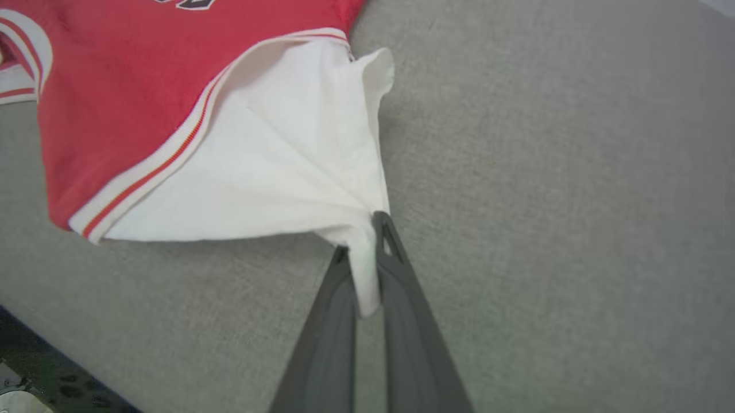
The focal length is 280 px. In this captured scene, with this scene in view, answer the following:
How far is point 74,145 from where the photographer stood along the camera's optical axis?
14.9cm

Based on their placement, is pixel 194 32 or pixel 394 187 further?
pixel 194 32

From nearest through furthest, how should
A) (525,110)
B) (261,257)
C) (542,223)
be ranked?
(261,257), (542,223), (525,110)

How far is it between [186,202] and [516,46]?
23.4 cm

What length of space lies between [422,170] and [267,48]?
0.114 m

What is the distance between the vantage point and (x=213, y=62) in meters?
0.173

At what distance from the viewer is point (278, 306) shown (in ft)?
0.426

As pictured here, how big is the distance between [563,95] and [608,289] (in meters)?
0.126

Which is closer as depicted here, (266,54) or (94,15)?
(266,54)

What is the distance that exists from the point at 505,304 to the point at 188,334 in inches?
5.98

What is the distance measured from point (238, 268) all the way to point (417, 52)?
16.6 cm

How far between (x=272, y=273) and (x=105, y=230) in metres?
0.093

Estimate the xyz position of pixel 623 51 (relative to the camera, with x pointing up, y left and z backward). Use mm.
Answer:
(123, -209, -213)

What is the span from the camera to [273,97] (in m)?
0.156

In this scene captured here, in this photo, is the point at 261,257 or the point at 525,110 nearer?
the point at 261,257

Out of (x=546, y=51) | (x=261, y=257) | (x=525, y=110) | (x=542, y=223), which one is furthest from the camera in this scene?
(x=546, y=51)

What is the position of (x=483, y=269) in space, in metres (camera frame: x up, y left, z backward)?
(-0.033, -0.059, -0.139)

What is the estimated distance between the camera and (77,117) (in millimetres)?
155

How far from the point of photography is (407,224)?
142mm

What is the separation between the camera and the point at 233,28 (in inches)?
7.01

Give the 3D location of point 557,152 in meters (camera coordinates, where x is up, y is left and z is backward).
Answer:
(0.031, -0.116, -0.167)

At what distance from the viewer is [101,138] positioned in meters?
0.153

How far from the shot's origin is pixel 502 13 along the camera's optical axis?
20.5cm
